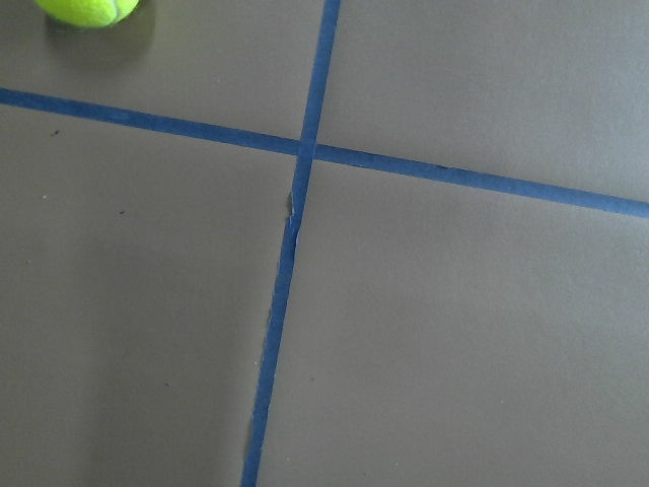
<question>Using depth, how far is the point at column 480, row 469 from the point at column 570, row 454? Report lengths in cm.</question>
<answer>Best guess: 6.2 cm.</answer>
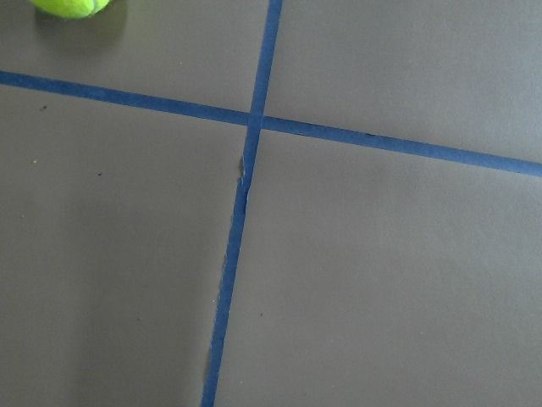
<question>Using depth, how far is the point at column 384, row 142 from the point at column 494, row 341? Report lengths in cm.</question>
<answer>Best guess: 18.1 cm.</answer>
